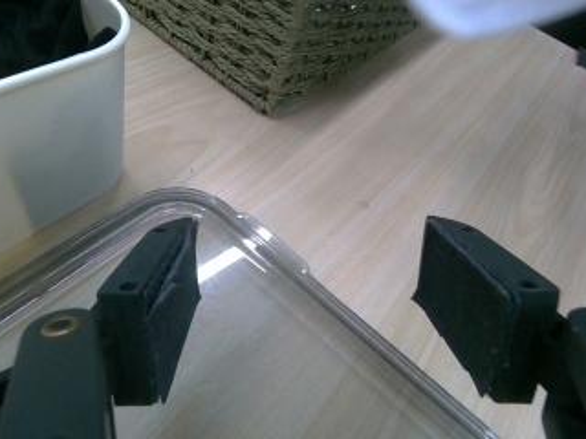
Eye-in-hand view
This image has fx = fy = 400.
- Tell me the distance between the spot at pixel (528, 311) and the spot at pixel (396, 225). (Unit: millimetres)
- 151 mm
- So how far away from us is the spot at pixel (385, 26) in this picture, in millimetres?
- 300 mm
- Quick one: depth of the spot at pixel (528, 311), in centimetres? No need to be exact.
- 7 cm
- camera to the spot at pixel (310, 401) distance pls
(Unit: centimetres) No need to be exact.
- 15 cm
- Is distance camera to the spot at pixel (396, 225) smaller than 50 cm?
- Yes
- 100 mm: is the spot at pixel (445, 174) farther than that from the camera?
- Yes
